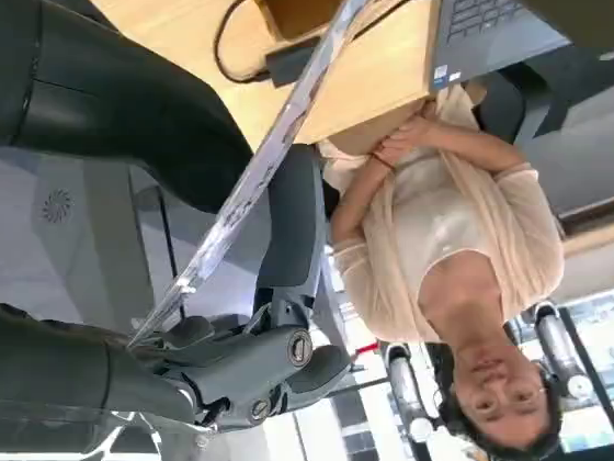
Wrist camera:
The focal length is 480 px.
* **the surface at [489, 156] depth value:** 106.7 centimeters
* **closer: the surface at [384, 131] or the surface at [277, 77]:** the surface at [277, 77]
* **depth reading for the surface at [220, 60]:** 55.2 centimeters
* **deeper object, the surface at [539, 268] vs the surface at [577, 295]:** the surface at [577, 295]
